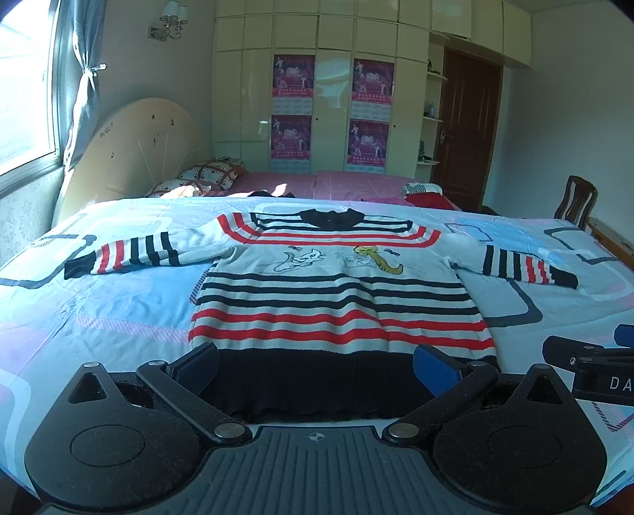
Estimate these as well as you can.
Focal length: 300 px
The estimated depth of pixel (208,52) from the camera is 2.04 m.
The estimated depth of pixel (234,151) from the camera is 2.68 m.
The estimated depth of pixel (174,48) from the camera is 1.50 m.
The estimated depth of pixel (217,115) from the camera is 2.48 m.
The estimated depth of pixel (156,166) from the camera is 1.57 m.
